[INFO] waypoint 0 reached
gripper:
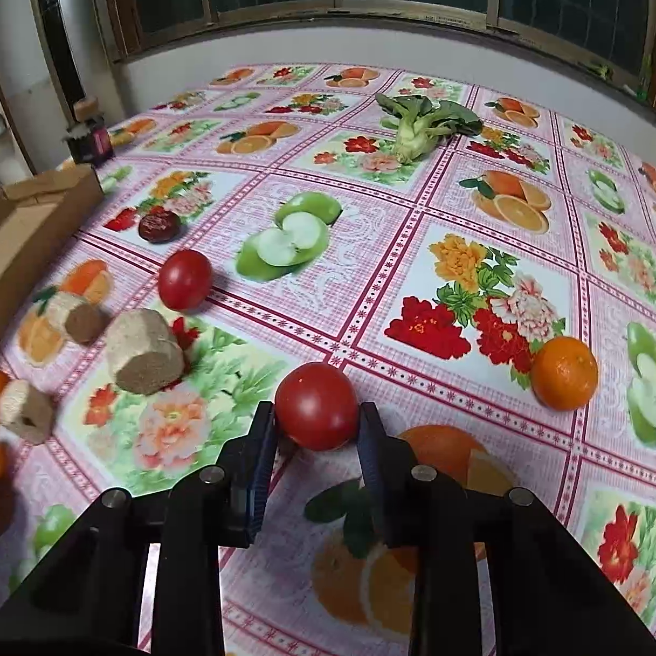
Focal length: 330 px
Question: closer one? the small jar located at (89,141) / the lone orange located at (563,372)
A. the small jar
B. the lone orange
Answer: B

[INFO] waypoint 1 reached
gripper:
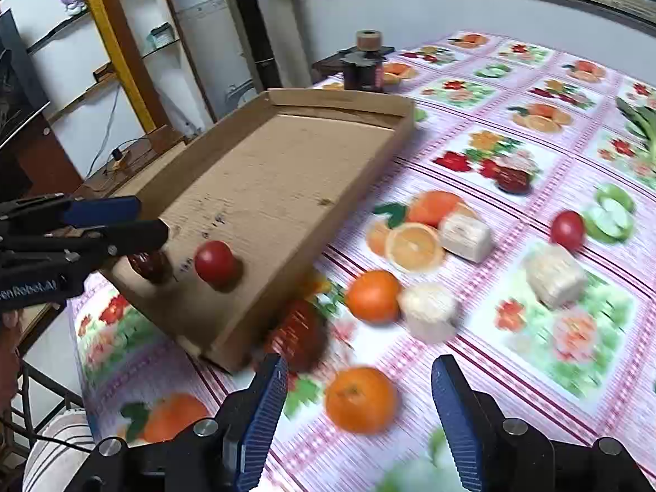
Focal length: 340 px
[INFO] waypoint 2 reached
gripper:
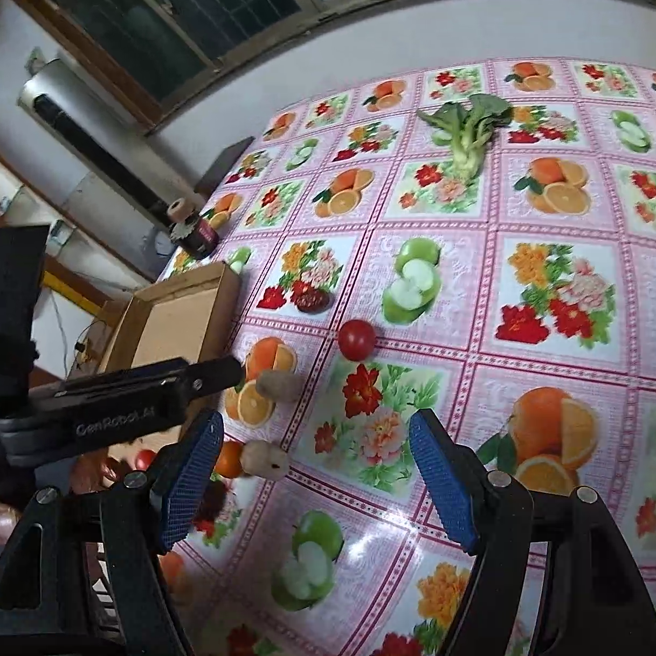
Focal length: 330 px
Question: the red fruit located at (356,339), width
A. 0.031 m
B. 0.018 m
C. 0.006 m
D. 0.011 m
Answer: A

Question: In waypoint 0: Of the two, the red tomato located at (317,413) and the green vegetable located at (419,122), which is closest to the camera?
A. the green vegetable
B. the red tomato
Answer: B

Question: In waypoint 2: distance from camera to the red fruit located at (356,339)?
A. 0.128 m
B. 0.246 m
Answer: B

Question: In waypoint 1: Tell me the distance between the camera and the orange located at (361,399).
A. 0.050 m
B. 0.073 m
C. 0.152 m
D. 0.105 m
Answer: C

